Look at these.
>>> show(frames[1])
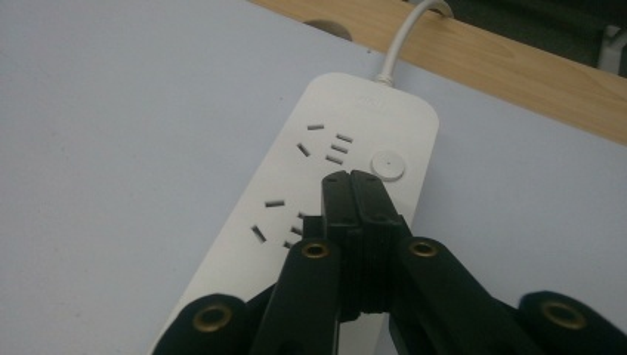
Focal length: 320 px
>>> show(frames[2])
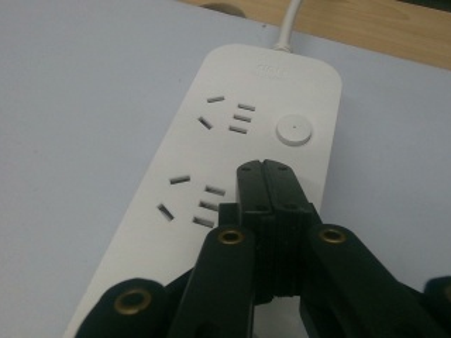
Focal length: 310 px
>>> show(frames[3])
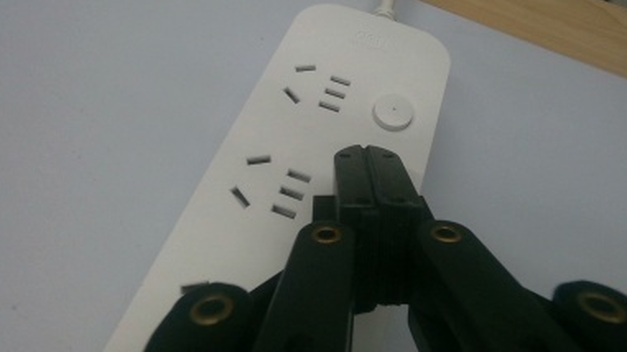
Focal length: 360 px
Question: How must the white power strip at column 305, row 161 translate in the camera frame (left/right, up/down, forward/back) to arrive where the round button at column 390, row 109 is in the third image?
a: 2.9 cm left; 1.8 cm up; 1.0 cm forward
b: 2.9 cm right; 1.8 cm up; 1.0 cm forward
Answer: b

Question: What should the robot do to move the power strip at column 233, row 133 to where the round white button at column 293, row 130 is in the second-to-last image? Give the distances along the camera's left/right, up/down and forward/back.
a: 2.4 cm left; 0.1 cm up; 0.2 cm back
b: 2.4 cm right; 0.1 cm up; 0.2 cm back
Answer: b

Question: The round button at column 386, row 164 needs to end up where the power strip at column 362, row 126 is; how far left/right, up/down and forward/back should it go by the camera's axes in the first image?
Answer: 0.8 cm left; 1.8 cm up; 1.1 cm forward

